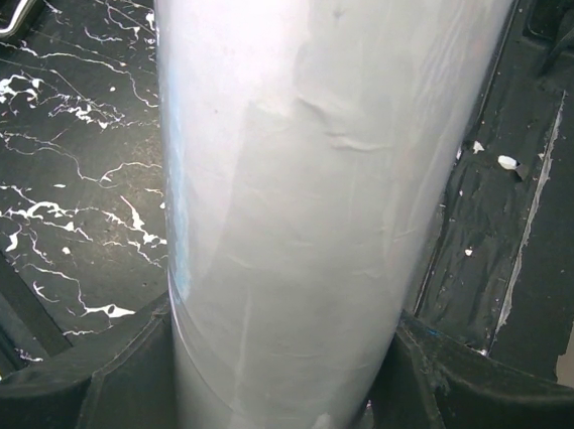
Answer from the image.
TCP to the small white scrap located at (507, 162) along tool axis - 22.0 centimeters
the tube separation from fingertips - 9.6 centimeters
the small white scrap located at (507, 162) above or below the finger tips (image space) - above
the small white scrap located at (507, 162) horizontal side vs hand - right
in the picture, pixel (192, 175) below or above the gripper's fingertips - above
